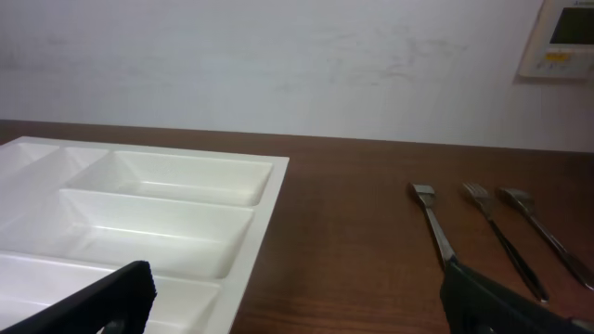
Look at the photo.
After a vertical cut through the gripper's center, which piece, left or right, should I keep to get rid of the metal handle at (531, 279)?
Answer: left
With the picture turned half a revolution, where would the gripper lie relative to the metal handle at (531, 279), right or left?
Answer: right
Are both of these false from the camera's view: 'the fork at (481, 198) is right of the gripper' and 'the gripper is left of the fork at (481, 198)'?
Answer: no
